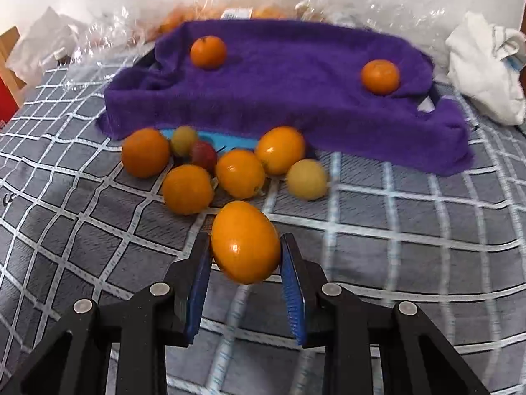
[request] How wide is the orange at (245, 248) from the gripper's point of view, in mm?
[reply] 36
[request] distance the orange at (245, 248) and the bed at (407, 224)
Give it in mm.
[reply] 118
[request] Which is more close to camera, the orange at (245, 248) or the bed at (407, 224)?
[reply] orange
